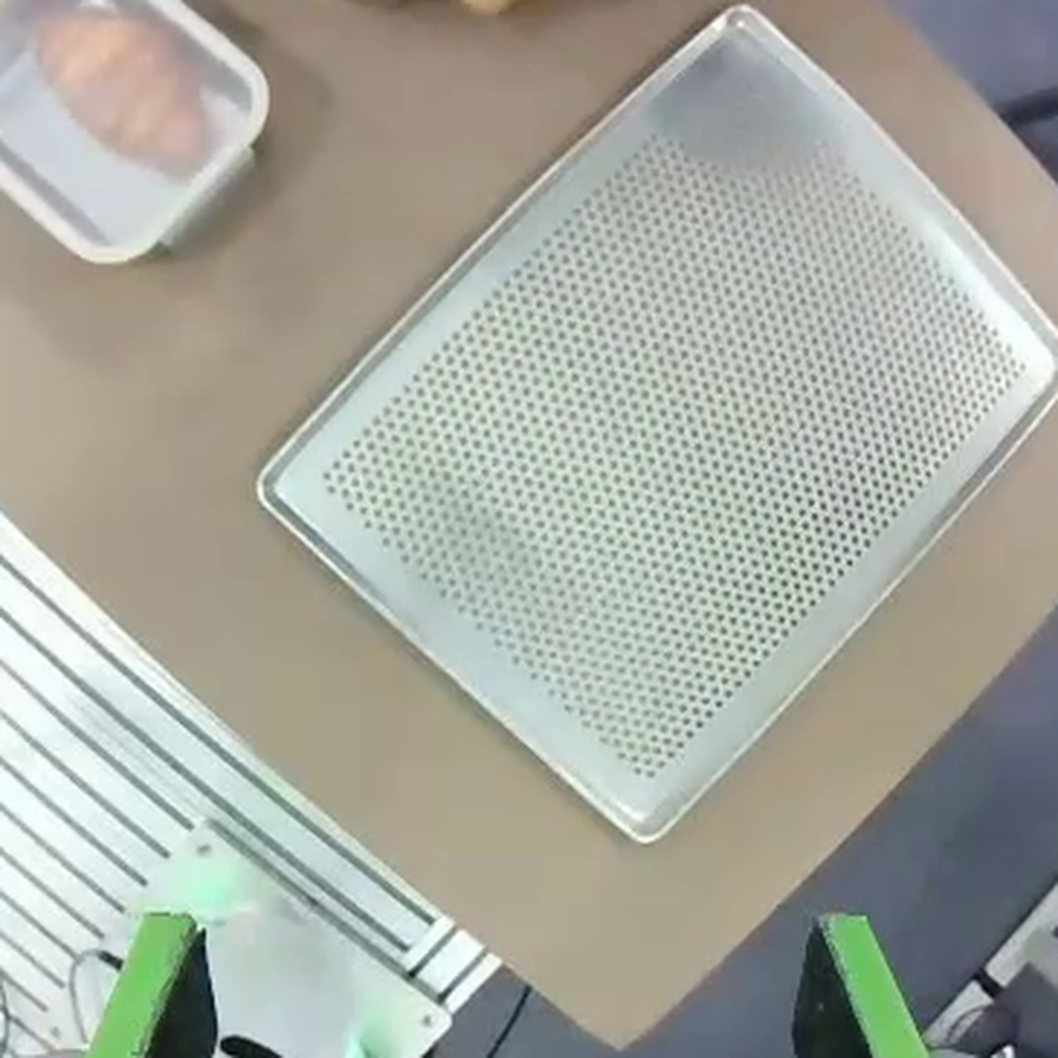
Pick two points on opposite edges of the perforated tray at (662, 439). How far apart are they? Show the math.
Actual size: about 30.8 cm
Opposite edges: (488, 235), (877, 604)
Apparent size = sqrt((877 - 488)^2 + (604 - 235)^2) = 536 px
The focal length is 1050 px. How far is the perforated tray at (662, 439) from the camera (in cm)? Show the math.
Depth = focal length * actual size / apparent size = 1050 * 30.8 / 536 = 60.3 cm
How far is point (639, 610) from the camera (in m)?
0.589
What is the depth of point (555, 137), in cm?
54.4
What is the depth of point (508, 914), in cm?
61.6
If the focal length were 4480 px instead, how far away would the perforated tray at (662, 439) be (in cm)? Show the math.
Depth = focal length * actual size / apparent size = 4480 * 30.8 / 536 = 257.4 cm
